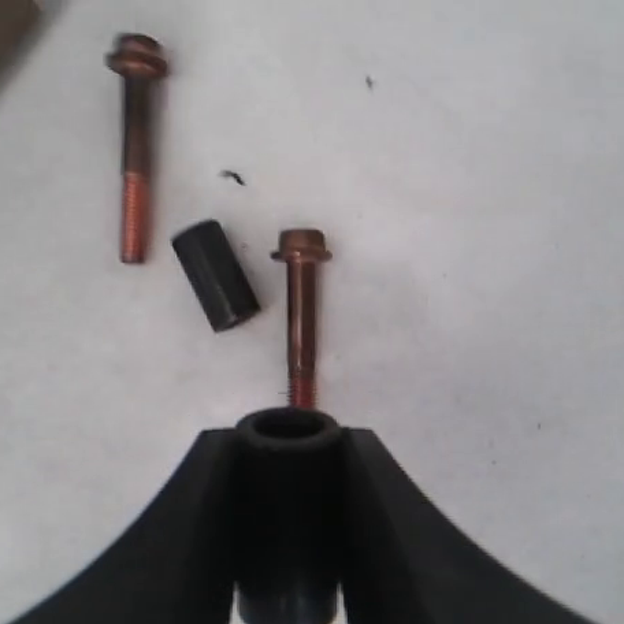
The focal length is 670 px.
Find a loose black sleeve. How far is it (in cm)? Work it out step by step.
Pixel: (216, 274)
Edge pixels: (191, 226), (240, 324)
Span in the image = sqrt((240 - 191)^2 + (324 - 226)^2) = 110 px
Real span: about 3.4 cm
Distance = focal length * real span / span in the image = 670 * 3.4 / 110 = 20.7 cm
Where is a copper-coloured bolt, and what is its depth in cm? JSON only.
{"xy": [301, 312], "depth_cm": 21.0}
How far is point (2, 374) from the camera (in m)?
0.219
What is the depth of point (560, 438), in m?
0.219
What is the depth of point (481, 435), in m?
0.219
